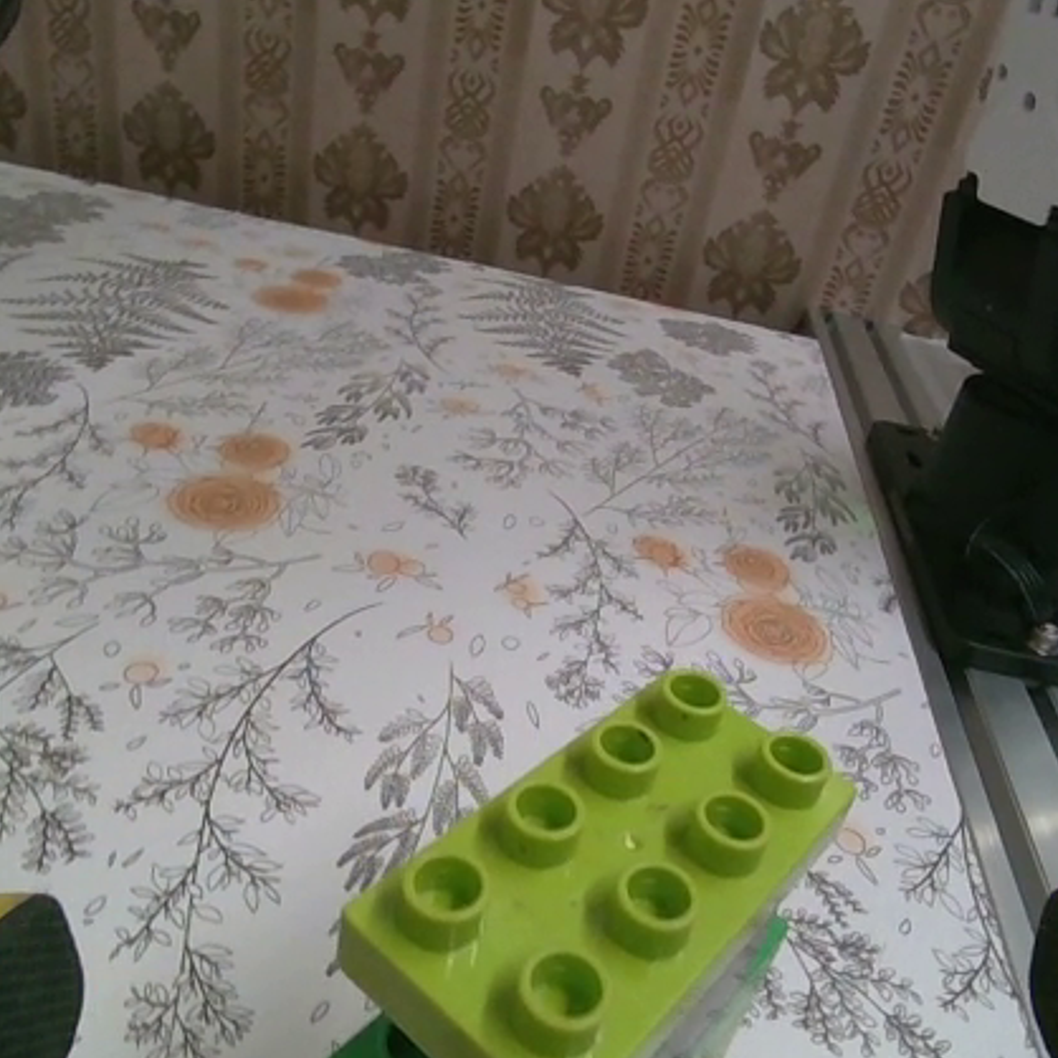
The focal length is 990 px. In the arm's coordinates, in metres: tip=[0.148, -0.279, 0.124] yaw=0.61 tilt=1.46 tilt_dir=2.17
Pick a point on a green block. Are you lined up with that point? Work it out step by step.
Green block: at (542, 942)
Spot straight below the gripper: (543, 970)
Error right in the picture: about 0.000 m
Error up in the picture: about 0.005 m
Picture right, in the arm's axes = (cos(yaw), sin(yaw)) = (cos(0.61), sin(0.61)) = (0.820, 0.573)
Picture up, in the arm's axes = (-sin(yaw), cos(yaw)) = (-0.573, 0.820)
Move = error right * picture right + error up * picture up = 0.000 * (0.820, 0.573) + 0.005 * (-0.573, 0.820) = (-0.003, 0.004) m
Goal = tip + move = (0.148, -0.279) + (-0.003, 0.004) = (0.145, -0.275) m
Distance to move = sqrt((-0.003)^2 + 0.004^2) = 0.005 m
Lined up (within 0.02 m)? 0.005 < 0.02, so yes
